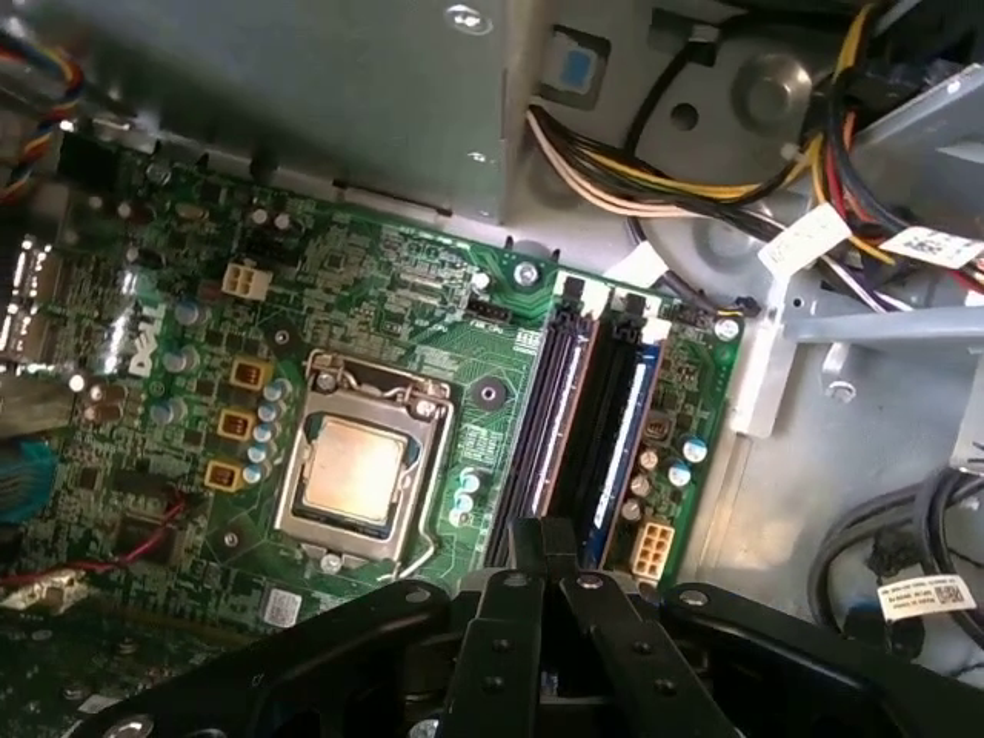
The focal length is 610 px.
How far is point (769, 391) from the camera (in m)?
0.218
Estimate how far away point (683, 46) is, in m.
0.215
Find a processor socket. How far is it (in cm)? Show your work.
Location: (371, 442)
Edge pixels: (340, 553), (386, 368)
Apparent size = √((386 − 340)² + (553 − 368)²) = 191 px
True size ≈ 6.7 cm
Depth = focal length × true size ÷ apparent size = 610 × 6.7 ÷ 191 = 21.4 cm
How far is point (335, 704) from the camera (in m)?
0.095
